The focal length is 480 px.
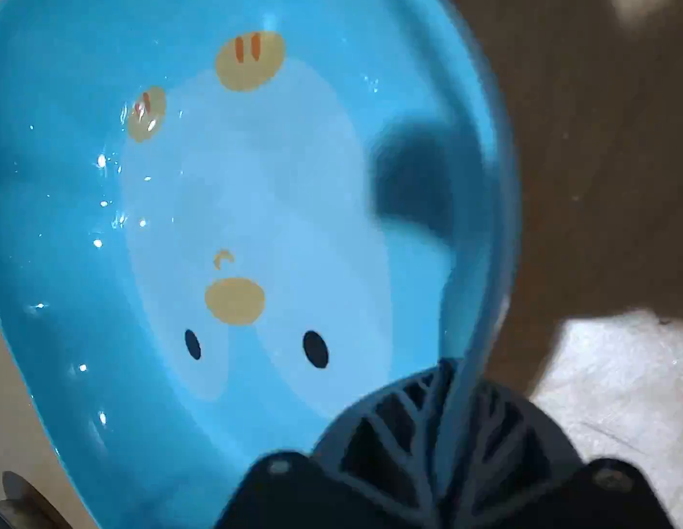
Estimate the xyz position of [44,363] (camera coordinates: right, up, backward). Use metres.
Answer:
(-0.117, -0.039, -0.191)

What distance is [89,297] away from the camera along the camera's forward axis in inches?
7.61

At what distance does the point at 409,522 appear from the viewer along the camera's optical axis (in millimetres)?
64

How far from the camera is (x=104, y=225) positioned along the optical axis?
18.7 centimetres

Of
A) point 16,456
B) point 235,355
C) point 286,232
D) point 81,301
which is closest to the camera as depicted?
point 286,232

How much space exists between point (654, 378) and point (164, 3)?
0.177 meters

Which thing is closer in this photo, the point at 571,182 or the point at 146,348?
the point at 571,182

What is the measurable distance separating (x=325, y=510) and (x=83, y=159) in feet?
0.520

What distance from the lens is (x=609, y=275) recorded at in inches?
4.63

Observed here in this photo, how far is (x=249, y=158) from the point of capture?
0.462 feet

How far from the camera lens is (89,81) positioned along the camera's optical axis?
0.157 metres

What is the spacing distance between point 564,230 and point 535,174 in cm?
1.8

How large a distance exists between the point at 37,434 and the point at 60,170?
270 millimetres

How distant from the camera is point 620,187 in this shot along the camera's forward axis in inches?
4.31

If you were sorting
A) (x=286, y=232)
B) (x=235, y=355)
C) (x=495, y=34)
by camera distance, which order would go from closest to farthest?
(x=495, y=34)
(x=286, y=232)
(x=235, y=355)

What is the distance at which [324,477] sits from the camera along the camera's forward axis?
72 mm

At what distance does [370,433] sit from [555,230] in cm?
7.7

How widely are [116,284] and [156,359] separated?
1.29 inches

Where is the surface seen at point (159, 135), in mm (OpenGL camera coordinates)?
(-60, 42, -159)

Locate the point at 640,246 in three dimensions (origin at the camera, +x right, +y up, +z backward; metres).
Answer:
(0.078, 0.004, -0.111)

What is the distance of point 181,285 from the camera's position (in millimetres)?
176

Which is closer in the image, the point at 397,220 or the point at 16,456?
the point at 397,220

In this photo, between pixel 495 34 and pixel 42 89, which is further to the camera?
pixel 42 89
